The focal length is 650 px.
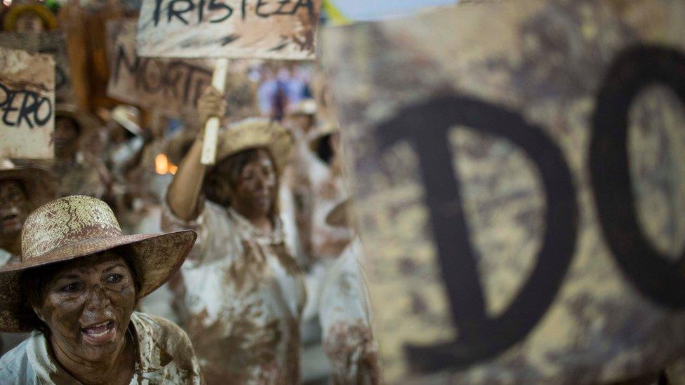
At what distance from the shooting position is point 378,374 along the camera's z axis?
10.8 feet

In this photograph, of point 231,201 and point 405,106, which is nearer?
point 405,106

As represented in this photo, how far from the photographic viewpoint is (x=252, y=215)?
3467 millimetres

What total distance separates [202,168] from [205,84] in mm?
1010

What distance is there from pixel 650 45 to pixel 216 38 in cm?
179

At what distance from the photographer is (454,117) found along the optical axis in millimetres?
1653

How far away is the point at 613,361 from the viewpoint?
1652 mm

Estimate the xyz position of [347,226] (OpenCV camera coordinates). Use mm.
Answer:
(38, 241, 4633)

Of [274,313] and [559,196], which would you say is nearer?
[559,196]

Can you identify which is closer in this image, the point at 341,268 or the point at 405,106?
the point at 405,106

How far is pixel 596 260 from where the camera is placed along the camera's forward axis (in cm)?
167

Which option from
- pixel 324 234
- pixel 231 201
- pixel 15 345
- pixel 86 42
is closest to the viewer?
pixel 15 345

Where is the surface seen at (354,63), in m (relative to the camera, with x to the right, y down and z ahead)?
(0.03, -0.33, 1.65)

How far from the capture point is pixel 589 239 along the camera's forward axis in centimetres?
166

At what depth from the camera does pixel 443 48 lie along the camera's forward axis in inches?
65.7

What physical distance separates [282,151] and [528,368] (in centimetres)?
233

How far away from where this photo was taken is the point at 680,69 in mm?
1797

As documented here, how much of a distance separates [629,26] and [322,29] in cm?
84

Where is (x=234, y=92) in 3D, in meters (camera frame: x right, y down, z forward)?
(-0.75, -0.69, 4.45)

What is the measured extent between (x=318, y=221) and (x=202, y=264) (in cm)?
269

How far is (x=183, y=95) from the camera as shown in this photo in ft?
12.0

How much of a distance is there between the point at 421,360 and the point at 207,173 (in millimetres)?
2080

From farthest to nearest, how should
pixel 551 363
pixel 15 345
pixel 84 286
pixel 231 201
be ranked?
pixel 231 201
pixel 15 345
pixel 84 286
pixel 551 363
